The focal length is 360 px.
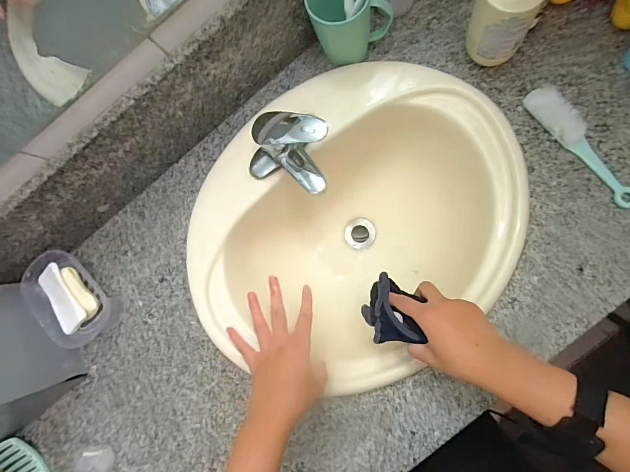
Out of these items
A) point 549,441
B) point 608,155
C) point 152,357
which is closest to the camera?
point 549,441

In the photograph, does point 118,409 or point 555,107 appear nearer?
point 555,107

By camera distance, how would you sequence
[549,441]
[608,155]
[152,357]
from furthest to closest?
[152,357], [608,155], [549,441]

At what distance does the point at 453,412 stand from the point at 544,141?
406 millimetres

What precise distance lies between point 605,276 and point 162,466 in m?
0.700

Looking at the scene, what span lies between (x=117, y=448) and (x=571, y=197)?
773mm

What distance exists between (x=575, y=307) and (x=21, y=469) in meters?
0.864

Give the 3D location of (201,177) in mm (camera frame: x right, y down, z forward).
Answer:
(-182, -96, 603)

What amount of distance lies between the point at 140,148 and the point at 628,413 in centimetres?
64.3

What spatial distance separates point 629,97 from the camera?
0.453 meters

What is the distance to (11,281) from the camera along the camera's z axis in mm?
597

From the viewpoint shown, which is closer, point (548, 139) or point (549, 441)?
point (549, 441)

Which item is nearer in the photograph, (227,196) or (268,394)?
(268,394)

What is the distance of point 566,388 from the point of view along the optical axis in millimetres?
307

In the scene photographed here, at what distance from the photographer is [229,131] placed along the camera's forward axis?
0.598 m

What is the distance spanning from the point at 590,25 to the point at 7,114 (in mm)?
974

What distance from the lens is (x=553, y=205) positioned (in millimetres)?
467

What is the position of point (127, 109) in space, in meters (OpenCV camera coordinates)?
(-0.231, -0.158, 0.472)

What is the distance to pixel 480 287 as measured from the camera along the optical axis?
481 millimetres

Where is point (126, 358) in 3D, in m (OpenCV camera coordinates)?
(-0.293, 0.193, 0.596)

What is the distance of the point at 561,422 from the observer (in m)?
0.307

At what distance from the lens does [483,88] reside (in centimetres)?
50.9

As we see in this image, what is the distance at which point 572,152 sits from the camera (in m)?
0.463
